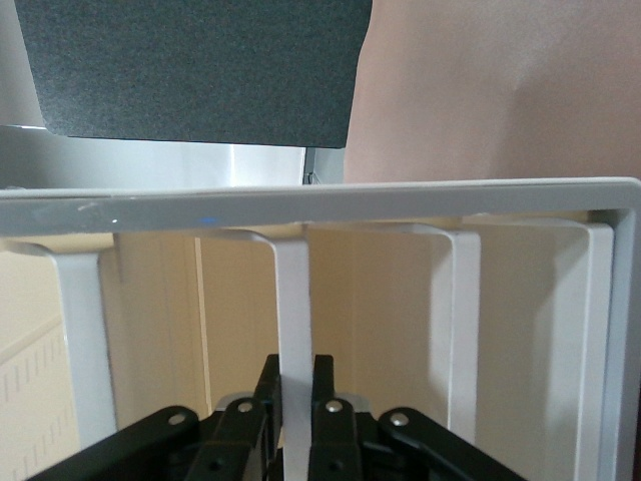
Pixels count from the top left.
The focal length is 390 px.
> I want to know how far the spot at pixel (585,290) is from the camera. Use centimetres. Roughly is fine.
17
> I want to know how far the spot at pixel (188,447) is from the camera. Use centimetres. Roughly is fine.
11
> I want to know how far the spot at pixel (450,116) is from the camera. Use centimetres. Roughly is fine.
32
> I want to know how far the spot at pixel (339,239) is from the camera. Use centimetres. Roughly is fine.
28
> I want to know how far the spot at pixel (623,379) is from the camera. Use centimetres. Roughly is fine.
17
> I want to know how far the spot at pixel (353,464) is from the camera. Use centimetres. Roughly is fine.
9
